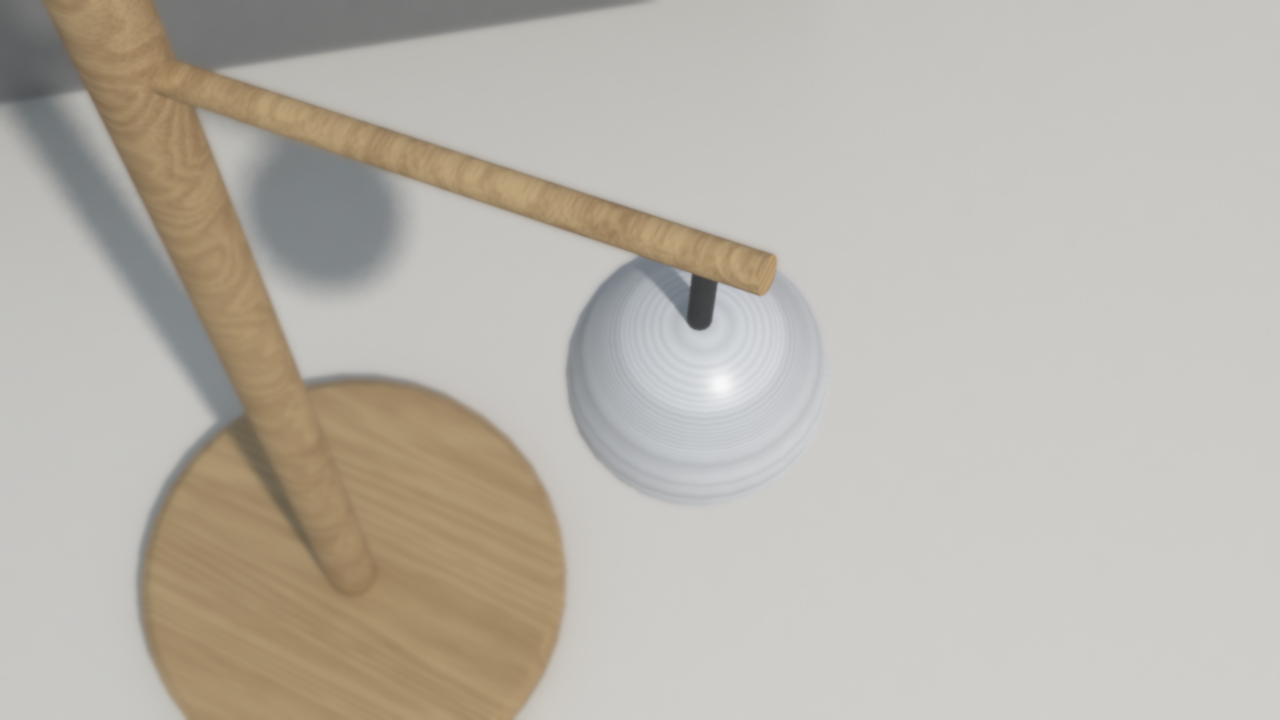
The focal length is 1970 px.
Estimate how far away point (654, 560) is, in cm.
55.4
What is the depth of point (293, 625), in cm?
53.1
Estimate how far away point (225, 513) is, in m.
0.542
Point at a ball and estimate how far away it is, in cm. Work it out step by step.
Location: (695, 384)
Edge pixels: (565, 372), (828, 395)
Apparent size = √((828 − 565)² + (395 − 372)²) = 264 px
Real size ≈ 3.7 cm
Depth = focal length × real size / apparent size = 1970 × 3.7 / 264 = 27.6 cm
